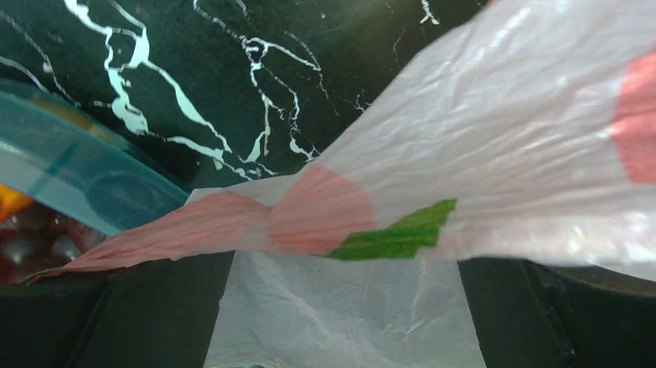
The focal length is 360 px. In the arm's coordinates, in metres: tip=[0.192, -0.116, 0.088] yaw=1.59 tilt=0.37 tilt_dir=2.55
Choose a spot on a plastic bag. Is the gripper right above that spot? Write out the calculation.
Plastic bag: at (520, 134)
Where the gripper would land: (317, 133)
Gap right in the image: about 0.099 m
Gap up in the image: about 0.012 m
Image right, in the arm's axes = (cos(yaw), sin(yaw)) = (cos(1.59), sin(1.59)) = (-0.019, 1.000)
Image up, in the arm's axes = (-sin(yaw), cos(yaw)) = (-1.000, -0.019)
Move = gap right * image right + gap up * image up = 0.099 * (-0.019, 1.000) + 0.012 * (-1.000, -0.019) = (-0.014, 0.099) m
New position = tip + move = (0.192, -0.116) + (-0.014, 0.099) = (0.178, -0.017) m
Distance to move = sqrt((-0.014)^2 + 0.099^2) = 0.100 m
Lined up (within 0.02 m)? 0.100 >= 0.02, so no
